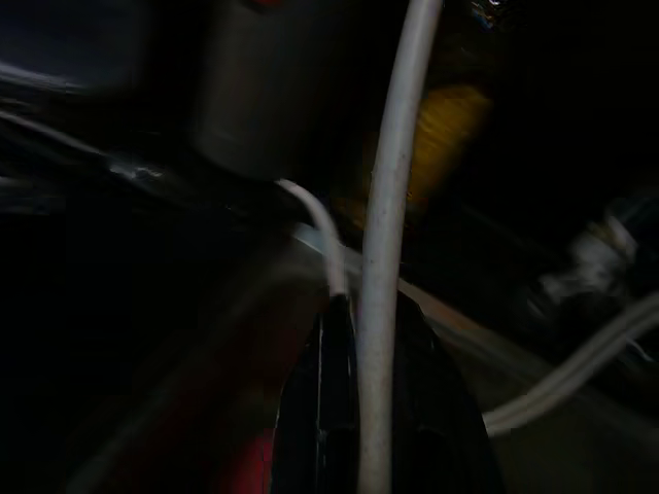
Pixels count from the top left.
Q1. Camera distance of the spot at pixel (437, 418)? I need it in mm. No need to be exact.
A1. 63

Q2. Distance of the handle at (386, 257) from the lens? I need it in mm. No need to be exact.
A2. 76

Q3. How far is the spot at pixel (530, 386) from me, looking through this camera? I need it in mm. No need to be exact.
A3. 380

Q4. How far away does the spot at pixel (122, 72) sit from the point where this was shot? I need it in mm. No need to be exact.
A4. 409

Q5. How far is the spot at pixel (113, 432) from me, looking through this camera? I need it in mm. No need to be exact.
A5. 186

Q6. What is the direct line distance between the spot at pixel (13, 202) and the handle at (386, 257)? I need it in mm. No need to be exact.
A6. 233

